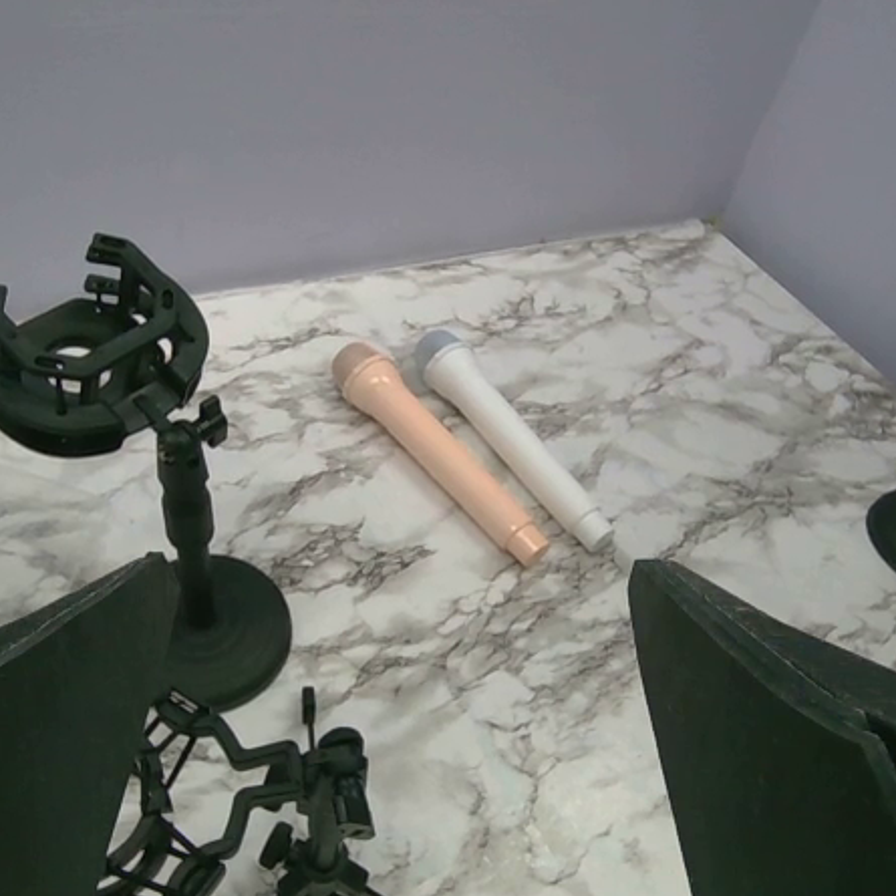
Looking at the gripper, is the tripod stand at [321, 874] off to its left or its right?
left
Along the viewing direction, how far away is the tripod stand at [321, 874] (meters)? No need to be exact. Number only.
0.36
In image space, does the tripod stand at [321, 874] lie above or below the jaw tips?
below
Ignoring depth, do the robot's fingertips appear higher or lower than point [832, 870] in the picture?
higher
